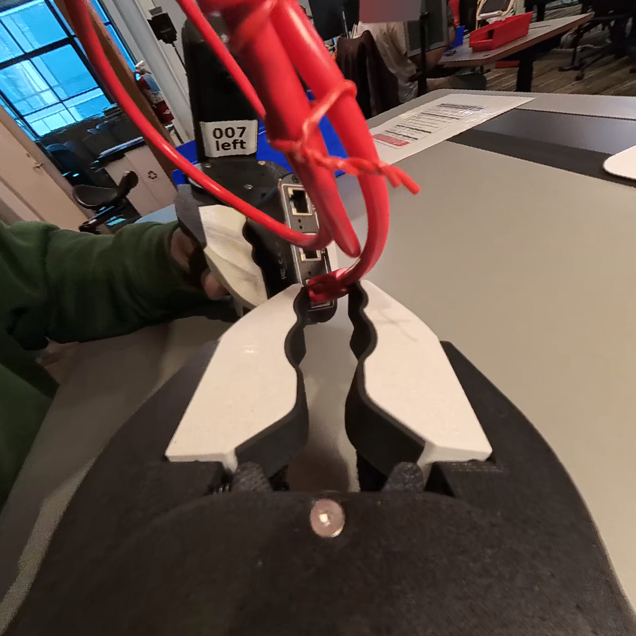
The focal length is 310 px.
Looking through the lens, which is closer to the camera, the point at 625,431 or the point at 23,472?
the point at 625,431

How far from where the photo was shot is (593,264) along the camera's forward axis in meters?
0.211

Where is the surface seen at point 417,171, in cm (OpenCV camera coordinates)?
(14.0, -20.5, 41.0)

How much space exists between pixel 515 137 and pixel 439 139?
11.5cm

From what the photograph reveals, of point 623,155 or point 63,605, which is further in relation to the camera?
point 623,155

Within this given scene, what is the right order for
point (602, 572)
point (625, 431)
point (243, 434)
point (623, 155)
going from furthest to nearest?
point (623, 155)
point (625, 431)
point (243, 434)
point (602, 572)

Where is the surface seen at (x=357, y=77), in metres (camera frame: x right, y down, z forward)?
(0.271, -1.601, 1.946)

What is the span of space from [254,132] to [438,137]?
0.376 m

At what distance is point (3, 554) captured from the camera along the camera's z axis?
210 mm

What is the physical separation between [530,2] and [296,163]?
562.4 centimetres

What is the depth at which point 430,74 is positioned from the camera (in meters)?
1.950

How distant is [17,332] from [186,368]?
37.3cm

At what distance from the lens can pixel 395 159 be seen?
466 mm

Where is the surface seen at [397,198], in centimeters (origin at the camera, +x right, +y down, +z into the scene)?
(10.2, -15.3, 37.7)

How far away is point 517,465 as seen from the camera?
0.198ft

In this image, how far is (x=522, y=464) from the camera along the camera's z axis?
6.0 centimetres

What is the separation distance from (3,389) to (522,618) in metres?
0.369

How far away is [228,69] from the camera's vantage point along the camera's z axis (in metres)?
0.124

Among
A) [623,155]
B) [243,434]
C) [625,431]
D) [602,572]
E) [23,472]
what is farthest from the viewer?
[623,155]

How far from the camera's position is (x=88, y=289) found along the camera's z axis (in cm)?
33.7

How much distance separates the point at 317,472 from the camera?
0.179m
